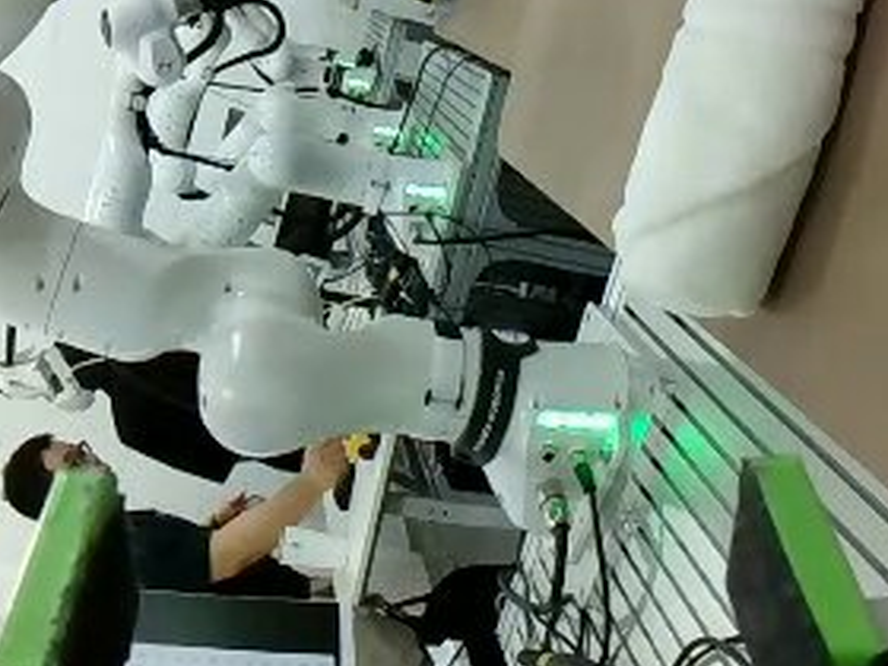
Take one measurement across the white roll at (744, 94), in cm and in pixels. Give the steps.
True size ≈ 8.5 cm
Endpoints: (665, 68), (834, 124)
Size in pixels = √((834 − 665)² + (124 − 68)²) = 178 px
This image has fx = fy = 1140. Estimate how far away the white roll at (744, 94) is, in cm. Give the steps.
Depth = focal length × true size / size in pixels = 1140 × 8.5 / 178 = 54.4 cm
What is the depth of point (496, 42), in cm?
227.6
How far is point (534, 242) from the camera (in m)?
2.21
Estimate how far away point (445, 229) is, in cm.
223.0
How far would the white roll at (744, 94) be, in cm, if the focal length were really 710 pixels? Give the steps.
Depth = focal length × true size / size in pixels = 710 × 8.5 / 178 = 33.9 cm
